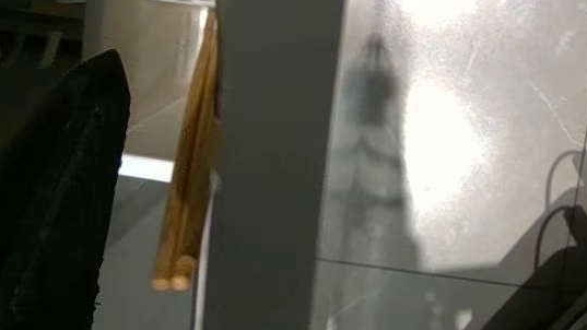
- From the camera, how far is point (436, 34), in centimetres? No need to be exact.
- 83 centimetres.
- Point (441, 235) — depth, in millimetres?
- 923 millimetres.
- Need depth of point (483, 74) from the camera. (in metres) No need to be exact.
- 0.84 metres.
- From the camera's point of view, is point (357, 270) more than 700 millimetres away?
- Yes.
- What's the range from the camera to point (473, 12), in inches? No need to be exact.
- 32 inches.
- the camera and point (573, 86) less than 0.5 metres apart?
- No.
